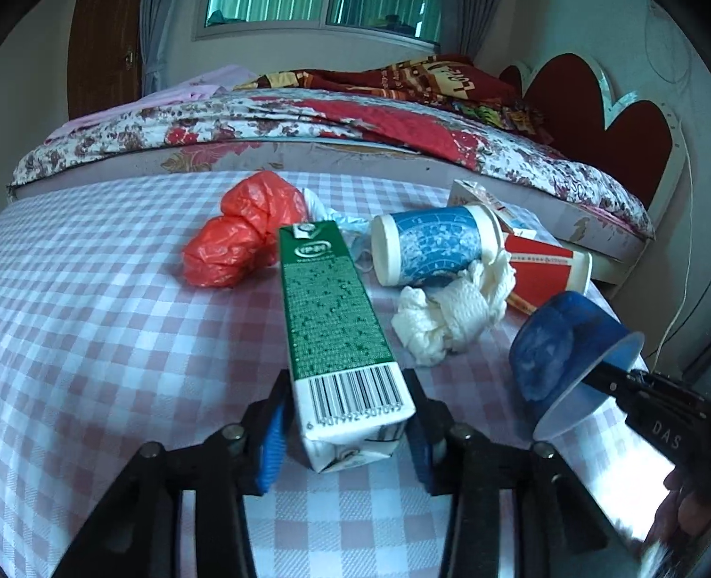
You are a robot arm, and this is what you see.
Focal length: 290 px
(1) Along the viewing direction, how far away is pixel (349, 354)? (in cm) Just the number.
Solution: 10.1
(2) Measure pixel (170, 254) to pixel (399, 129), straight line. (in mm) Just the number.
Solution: 397
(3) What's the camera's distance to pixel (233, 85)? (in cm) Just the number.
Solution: 90.9
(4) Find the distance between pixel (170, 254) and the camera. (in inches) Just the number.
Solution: 8.5
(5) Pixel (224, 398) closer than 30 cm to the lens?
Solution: yes
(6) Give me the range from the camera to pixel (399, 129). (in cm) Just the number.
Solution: 42.9
